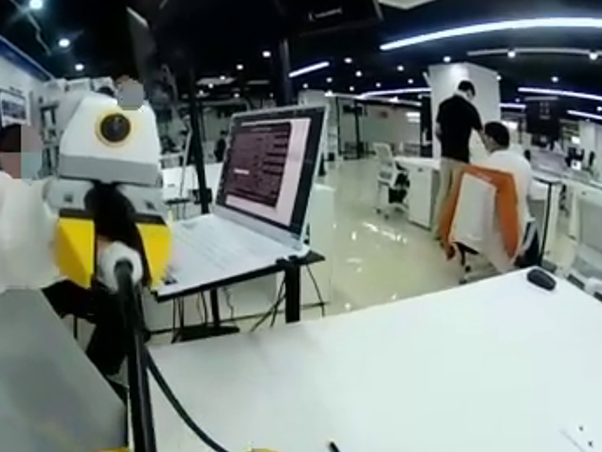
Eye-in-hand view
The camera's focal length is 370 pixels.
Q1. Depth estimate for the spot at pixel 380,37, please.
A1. 4913 mm

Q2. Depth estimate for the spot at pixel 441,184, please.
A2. 3460 mm

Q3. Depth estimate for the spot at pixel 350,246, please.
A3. 3643 mm

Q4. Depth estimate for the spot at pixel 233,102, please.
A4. 4435 mm

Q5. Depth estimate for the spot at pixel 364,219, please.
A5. 4608 mm

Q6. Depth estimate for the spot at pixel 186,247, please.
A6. 641 mm

